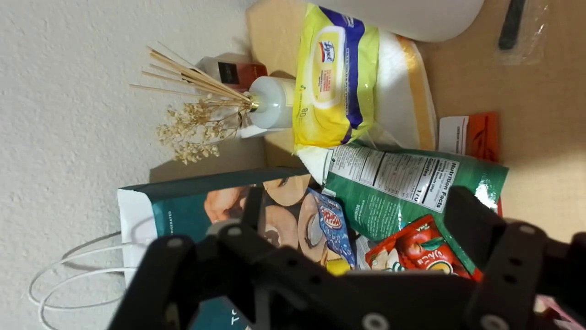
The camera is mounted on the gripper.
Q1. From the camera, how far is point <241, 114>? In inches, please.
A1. approx. 22.6 inches

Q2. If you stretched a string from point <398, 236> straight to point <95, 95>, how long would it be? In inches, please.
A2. approx. 16.6 inches

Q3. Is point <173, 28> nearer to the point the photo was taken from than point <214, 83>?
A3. nope

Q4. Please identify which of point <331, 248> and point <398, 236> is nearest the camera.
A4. point <398, 236>

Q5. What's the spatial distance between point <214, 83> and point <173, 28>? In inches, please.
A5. approx. 6.7 inches

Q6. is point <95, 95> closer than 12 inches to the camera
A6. nope

